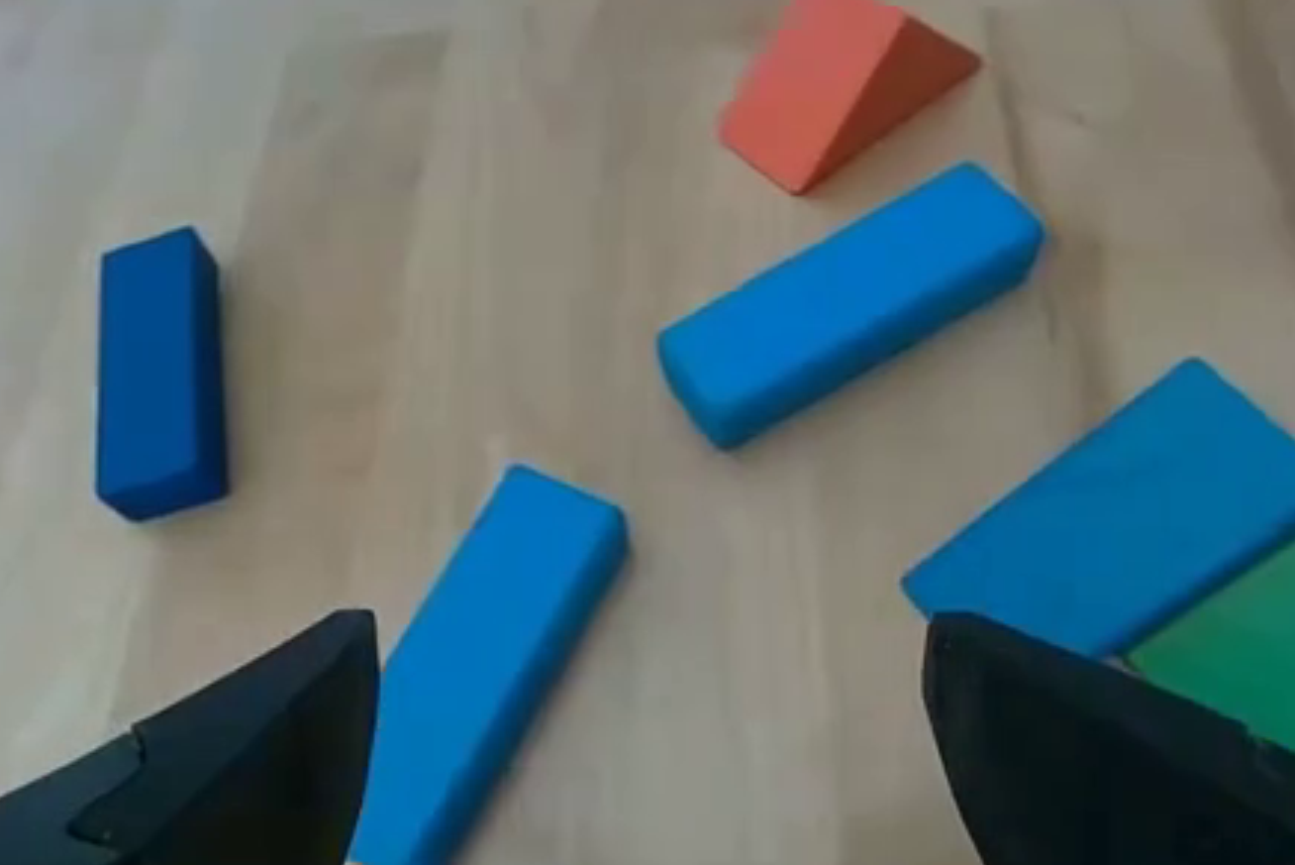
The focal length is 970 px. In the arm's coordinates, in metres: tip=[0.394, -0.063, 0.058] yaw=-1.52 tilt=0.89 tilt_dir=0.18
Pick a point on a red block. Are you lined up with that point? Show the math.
Red block: pixel (853, 66)
Spot straight below the gripper: (682, 804)
Offset right in the image ~ 0.049 m
Offset up in the image ~ 0.146 m
Image right, in the arm's axes = (cos(yaw), sin(yaw)) = (cos(-1.52), sin(-1.52)) = (0.051, -0.999)
Image up, in the arm's axes = (-sin(yaw), cos(yaw)) = (0.999, 0.051)
Move = offset right * image right + offset up * image up = 0.049 * (0.051, -0.999) + 0.146 * (0.999, 0.051) = (0.148, -0.042) m
Goal = tip + move = (0.394, -0.063) + (0.148, -0.042) = (0.542, -0.105) m
Distance to move = sqrt(0.148**2 + (-0.042)**2) = 0.154 m
Lined up (within 0.02 m)? 0.154 >= 0.02, so no
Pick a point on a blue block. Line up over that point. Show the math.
Blue block: pixel (931, 254)
Spot straight below the gripper: (682, 804)
Offset right in the image ~ 0.057 m
Offset up in the image ~ 0.098 m
Image right, in the arm's axes = (cos(yaw), sin(yaw)) = (cos(-1.52), sin(-1.52)) = (0.051, -0.999)
Image up, in the arm's axes = (-sin(yaw), cos(yaw)) = (0.999, 0.051)
Move = offset right * image right + offset up * image up = 0.057 * (0.051, -0.999) + 0.098 * (0.999, 0.051) = (0.101, -0.052) m
Goal = tip + move = (0.394, -0.063) + (0.101, -0.052) = (0.495, -0.115) m
Distance to move = sqrt(0.101**2 + (-0.052)**2) = 0.114 m
Lined up before moving (within 0.02 m)? 0.114 >= 0.02, so no
